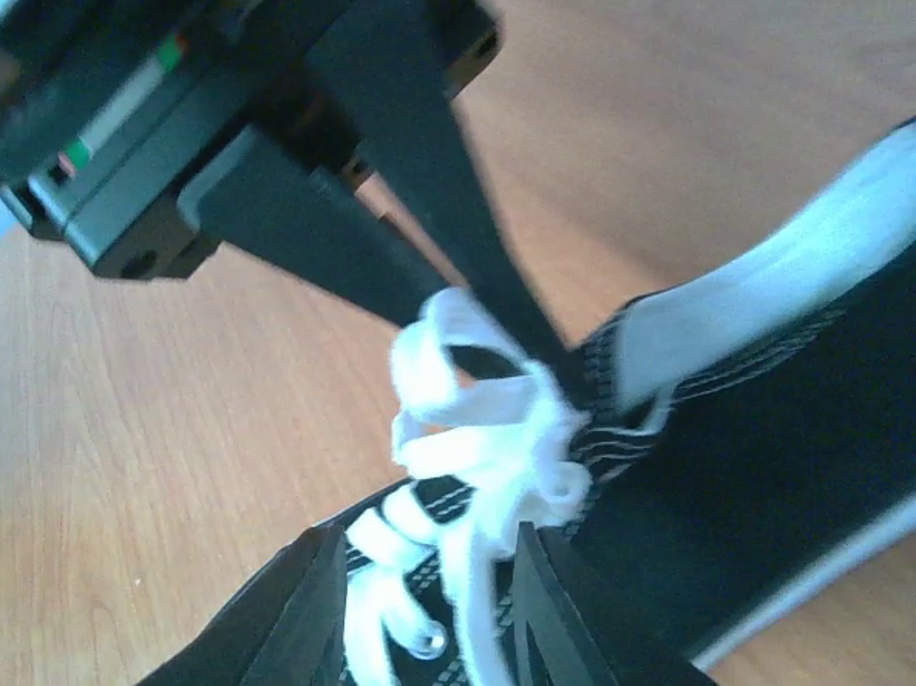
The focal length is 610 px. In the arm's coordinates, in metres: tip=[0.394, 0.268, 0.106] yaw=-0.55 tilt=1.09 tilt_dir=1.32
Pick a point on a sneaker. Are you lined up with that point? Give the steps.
Sneaker: at (756, 400)
Where the gripper would land, going straight down: (602, 630)
Error right in the image ≈ 0.052 m
Error up in the image ≈ 0.041 m
Image right, in the arm's axes = (cos(yaw), sin(yaw)) = (cos(-0.55), sin(-0.55)) = (0.853, -0.523)
Image up, in the arm's axes = (-sin(yaw), cos(yaw)) = (0.523, 0.853)
Move = error right × image right + error up × image up = 0.052 × (0.853, -0.523) + 0.041 × (0.523, 0.853) = (0.066, 0.008) m
Goal = tip + move = (0.394, 0.268) + (0.066, 0.008) = (0.460, 0.276) m
Length of the move = √(0.066² + 0.008²) = 0.066 m
Lined up (within 0.02 m)? 0.066 ≥ 0.02, so no
